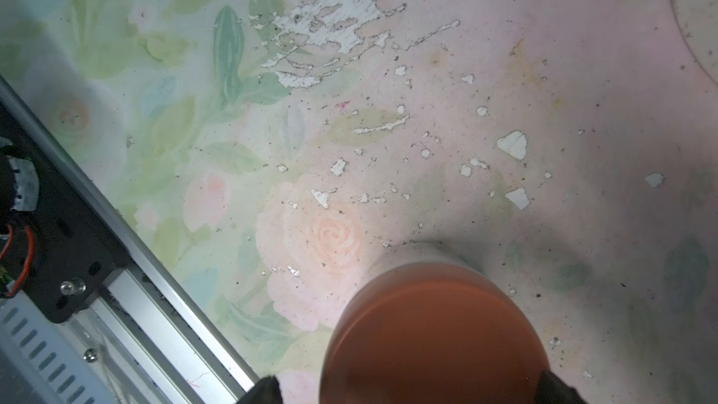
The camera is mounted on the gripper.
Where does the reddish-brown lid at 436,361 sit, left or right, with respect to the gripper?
Right.
